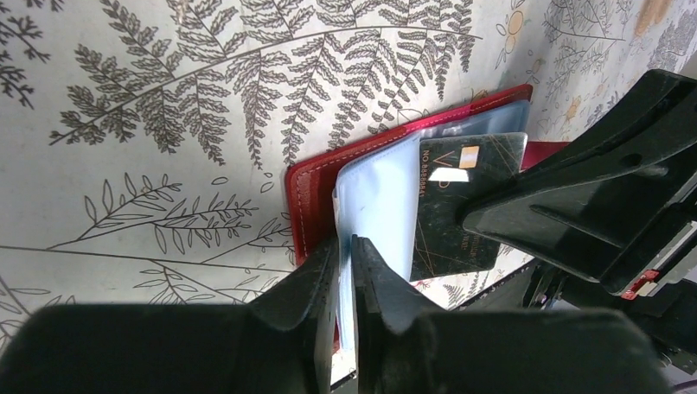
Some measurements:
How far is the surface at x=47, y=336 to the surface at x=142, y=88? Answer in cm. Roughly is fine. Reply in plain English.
Roughly 7 cm.
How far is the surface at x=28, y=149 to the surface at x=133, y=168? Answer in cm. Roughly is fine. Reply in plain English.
Roughly 2 cm.
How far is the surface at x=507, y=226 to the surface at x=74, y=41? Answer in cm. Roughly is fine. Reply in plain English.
Roughly 19 cm.
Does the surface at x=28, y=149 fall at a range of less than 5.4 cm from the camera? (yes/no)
No
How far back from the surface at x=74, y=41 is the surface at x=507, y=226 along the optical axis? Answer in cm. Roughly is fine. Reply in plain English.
11 cm.
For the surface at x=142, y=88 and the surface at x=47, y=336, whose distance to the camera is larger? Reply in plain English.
The surface at x=142, y=88 is farther.
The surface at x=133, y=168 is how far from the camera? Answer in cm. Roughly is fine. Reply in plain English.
I'd estimate 9 cm.
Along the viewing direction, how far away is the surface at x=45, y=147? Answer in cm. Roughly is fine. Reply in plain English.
About 8 cm from the camera.
